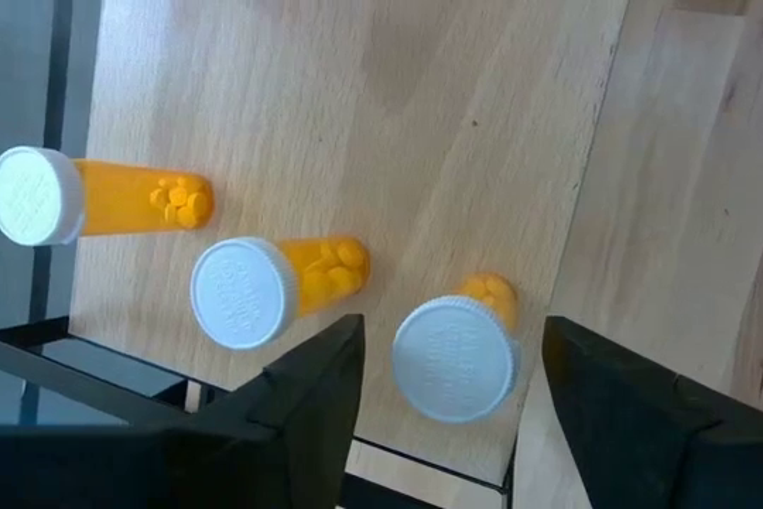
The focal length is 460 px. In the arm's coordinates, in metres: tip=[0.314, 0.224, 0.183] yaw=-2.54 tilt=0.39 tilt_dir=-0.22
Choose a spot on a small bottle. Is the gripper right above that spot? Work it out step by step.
Small bottle: pixel (266, 282)
Going straight down, the gripper lands at: (464, 338)
Error right in the image ~ -0.043 m
Error up in the image ~ 0.015 m
Image right, in the arm's axes = (cos(yaw), sin(yaw)) = (cos(-2.54), sin(-2.54)) = (-0.824, -0.566)
Image up, in the arm's axes = (-sin(yaw), cos(yaw)) = (0.566, -0.824)
Move = error right * image right + error up * image up = -0.043 * (-0.824, -0.566) + 0.015 * (0.566, -0.824) = (0.044, 0.012) m
New position = tip + move = (0.314, 0.224) + (0.044, 0.012) = (0.358, 0.236) m
Length of the move = sqrt(0.044**2 + 0.012**2) = 0.046 m
Lined up (within 0.02 m)? 0.046 >= 0.02, so no
